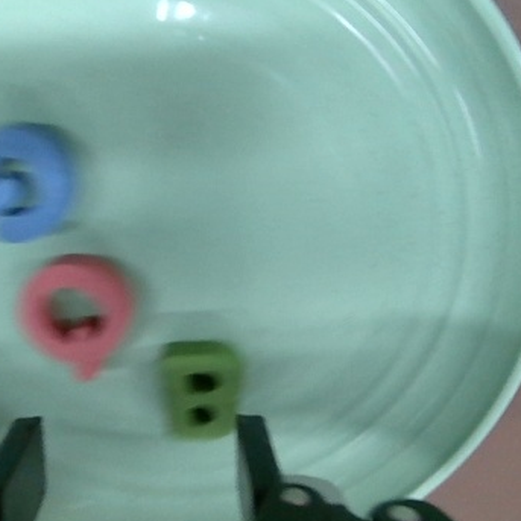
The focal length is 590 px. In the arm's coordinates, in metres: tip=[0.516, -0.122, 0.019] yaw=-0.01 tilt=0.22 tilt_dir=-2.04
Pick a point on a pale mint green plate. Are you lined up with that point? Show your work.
Pale mint green plate: at (292, 97)
Spot straight below the gripper: (147, 403)
Offset right in the picture ≈ 0.040 m
Offset up in the picture ≈ 0.092 m
Picture right, in the arm's axes = (cos(yaw), sin(yaw)) = (cos(-0.01), sin(-0.01)) = (1.000, -0.010)
Picture up, in the arm's axes = (-sin(yaw), cos(yaw)) = (0.010, 1.000)
Move = offset right × picture right + offset up × picture up = 0.040 × (1.000, -0.010) + 0.092 × (0.010, 1.000) = (0.041, 0.092) m
Target = tip + move = (0.516, -0.122) + (0.041, 0.092) = (0.557, -0.030) m
Length of the move = √(0.041² + 0.092²) = 0.101 m
Lined up (within 0.02 m)? 0.101 ≥ 0.02, so no
